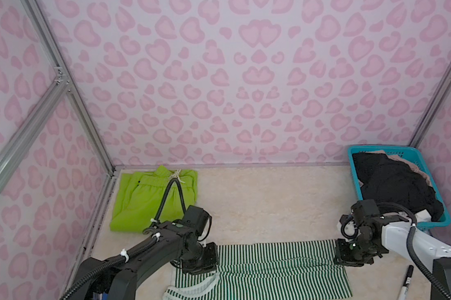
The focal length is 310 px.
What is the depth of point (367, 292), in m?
0.902
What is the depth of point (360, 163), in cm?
109.7
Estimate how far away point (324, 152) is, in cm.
123.1
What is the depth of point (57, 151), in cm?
95.0
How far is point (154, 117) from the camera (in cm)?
109.5
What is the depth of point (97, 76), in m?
0.975
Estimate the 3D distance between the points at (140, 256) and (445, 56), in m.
1.032
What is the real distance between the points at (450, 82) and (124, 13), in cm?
99.3
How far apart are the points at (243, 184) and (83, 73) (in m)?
0.644
